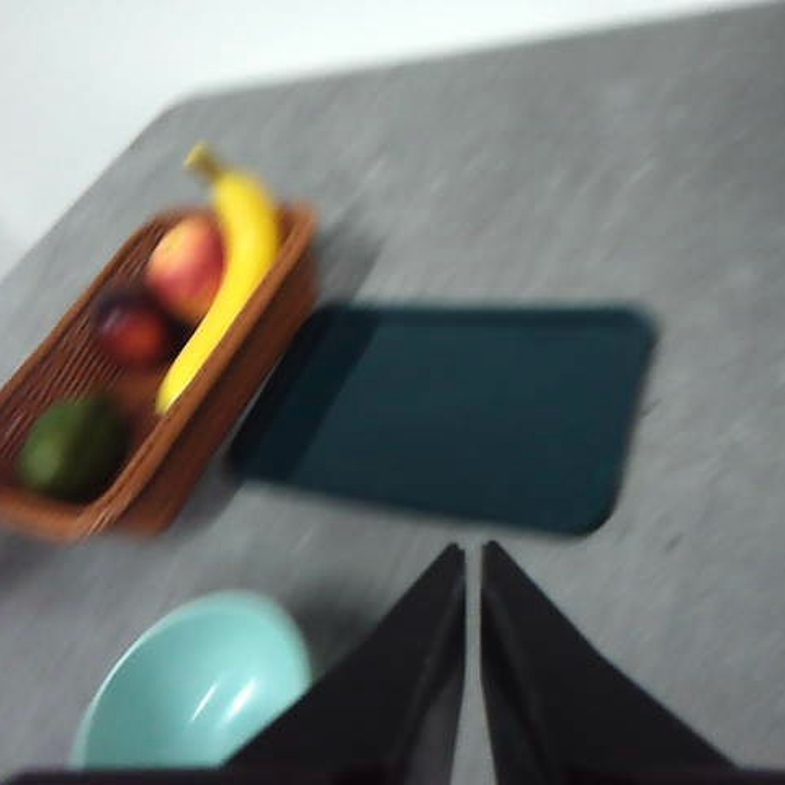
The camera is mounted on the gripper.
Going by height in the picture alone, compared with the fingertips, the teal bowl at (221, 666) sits lower.
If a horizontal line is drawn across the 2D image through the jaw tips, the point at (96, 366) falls above it.
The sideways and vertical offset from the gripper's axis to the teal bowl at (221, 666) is 5.1 in left and 8.0 in down.
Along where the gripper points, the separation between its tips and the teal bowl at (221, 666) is 8.1 in.
